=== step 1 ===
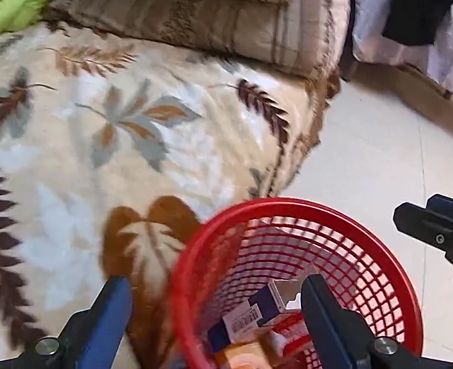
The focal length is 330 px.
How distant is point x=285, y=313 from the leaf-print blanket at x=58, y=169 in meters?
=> My estimate is 0.252 m.
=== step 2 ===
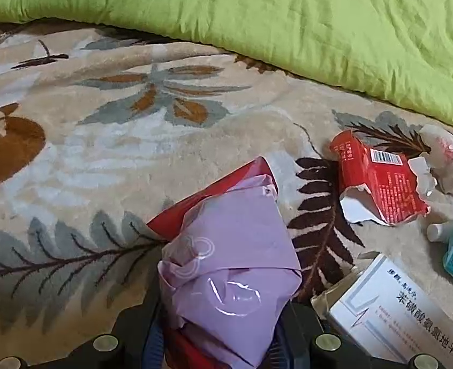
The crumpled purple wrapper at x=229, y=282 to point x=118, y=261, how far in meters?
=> That's roughly 0.100 m.
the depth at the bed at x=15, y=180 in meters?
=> That's 0.185 m.
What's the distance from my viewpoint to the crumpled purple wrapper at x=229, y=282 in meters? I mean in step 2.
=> Roughly 0.079 m from the viewpoint.
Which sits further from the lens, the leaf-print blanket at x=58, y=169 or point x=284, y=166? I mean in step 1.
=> Point x=284, y=166 is the more distant one.
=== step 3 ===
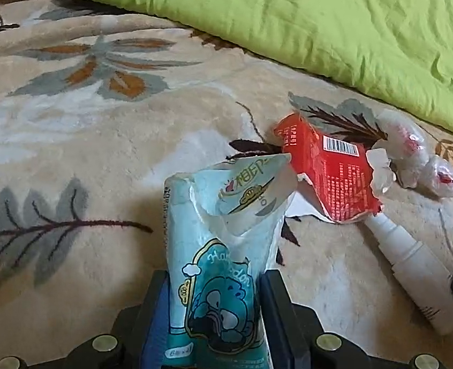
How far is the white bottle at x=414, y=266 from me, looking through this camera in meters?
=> About 0.173 m.
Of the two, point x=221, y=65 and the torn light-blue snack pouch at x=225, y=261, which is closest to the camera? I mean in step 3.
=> It's the torn light-blue snack pouch at x=225, y=261.
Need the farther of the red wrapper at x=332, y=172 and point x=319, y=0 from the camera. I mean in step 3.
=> It's point x=319, y=0.
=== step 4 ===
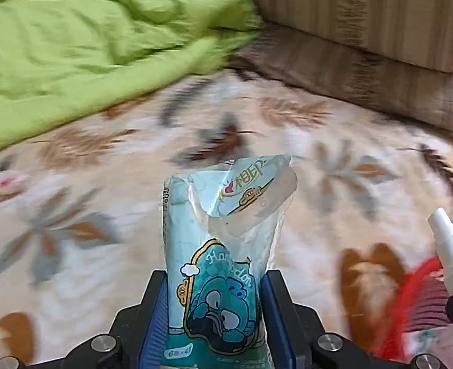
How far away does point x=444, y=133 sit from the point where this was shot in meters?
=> Point x=444, y=133 sits about 0.500 m away.
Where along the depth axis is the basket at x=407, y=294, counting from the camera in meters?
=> Roughly 0.250 m.
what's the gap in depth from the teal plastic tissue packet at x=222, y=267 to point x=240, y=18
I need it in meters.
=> About 0.583 m further away.
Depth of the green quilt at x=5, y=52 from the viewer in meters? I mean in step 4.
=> Depth: 0.507 m.
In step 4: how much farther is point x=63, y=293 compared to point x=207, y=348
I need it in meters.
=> Point x=63, y=293 is farther by 0.162 m.
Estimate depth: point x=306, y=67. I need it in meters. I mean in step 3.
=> I'd estimate 0.359 m.
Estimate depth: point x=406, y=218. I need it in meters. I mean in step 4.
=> 0.352 m, roughly.
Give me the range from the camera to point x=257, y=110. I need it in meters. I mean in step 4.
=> About 0.544 m from the camera.
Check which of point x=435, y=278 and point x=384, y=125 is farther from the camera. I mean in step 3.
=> Point x=384, y=125.
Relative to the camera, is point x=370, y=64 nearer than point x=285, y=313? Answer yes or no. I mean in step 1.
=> no
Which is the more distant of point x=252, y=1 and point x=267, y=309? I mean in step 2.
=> Point x=252, y=1, I'd say.
